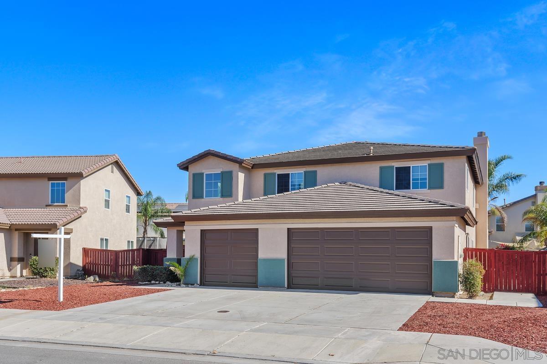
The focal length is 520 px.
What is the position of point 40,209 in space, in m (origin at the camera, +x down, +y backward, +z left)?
(1.56, -29.06, 12.98)

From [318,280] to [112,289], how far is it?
770 cm

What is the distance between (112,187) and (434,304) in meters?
23.6

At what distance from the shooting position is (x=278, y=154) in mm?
27531

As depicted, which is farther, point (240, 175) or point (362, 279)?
point (240, 175)

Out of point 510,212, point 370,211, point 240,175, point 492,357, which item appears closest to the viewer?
point 492,357

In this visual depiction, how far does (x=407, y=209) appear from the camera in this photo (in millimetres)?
17406

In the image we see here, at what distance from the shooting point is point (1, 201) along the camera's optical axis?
30.0 meters

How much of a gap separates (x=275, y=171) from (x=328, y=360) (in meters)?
17.6

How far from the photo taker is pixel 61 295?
15.8m

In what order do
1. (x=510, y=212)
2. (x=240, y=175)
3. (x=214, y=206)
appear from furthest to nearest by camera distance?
(x=510, y=212) > (x=240, y=175) > (x=214, y=206)

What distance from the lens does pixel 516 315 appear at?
12.4 m

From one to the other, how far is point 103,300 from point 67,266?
509 inches

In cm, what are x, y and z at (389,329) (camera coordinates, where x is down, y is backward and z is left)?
(309, -1089, -243)

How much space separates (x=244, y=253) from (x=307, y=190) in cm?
416

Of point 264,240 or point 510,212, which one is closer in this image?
point 264,240

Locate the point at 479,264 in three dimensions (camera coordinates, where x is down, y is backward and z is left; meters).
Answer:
(2.85, -17.94, -7.09)

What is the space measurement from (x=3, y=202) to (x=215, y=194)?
43.8ft

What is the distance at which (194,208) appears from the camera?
25938 mm

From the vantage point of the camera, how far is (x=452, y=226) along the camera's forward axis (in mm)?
16953

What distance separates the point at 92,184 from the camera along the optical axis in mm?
30375

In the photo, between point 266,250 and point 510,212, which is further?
point 510,212

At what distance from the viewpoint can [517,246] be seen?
36.5 meters
